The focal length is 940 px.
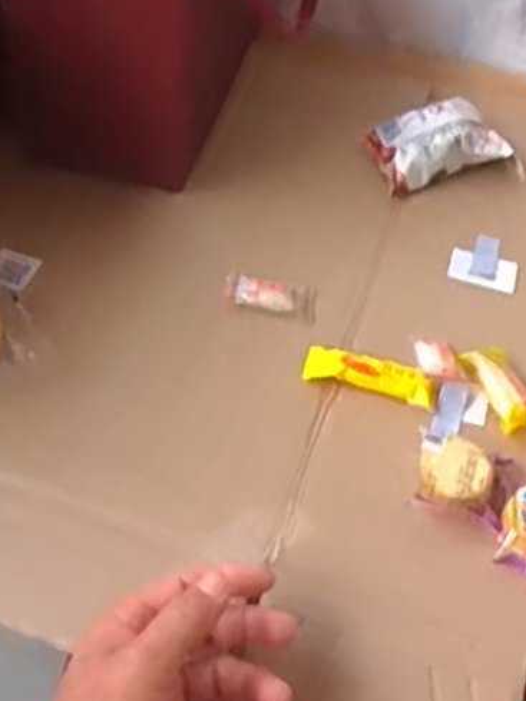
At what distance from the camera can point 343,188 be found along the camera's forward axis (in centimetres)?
68.5

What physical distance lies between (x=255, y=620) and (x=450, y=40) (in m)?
0.573

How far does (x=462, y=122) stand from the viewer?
676 mm

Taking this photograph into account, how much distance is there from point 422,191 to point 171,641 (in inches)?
15.99

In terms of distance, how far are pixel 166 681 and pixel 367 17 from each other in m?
0.628

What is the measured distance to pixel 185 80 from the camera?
773 millimetres

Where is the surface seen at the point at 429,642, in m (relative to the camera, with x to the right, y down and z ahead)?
(0.085, 0.148, 0.484)

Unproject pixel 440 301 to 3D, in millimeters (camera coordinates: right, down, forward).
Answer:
(120, -34, 631)

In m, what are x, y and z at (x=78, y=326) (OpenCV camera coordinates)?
(-0.121, -0.017, 0.617)

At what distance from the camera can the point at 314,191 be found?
681 mm

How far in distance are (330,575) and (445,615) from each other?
6.2cm

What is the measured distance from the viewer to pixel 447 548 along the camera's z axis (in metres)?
0.505

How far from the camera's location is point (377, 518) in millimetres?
514

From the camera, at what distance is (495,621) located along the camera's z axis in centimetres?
48.5

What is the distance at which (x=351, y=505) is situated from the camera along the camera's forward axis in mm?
520

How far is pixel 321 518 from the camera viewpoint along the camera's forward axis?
51.7 cm
